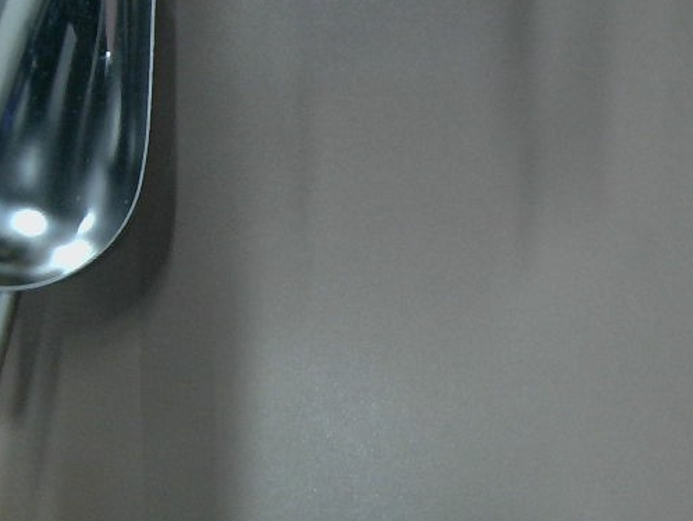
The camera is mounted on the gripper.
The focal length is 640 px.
depth of the metal scoop: 9 in
point 445,110 depth value: 10 in
point 317,53 distance from lens: 10 in
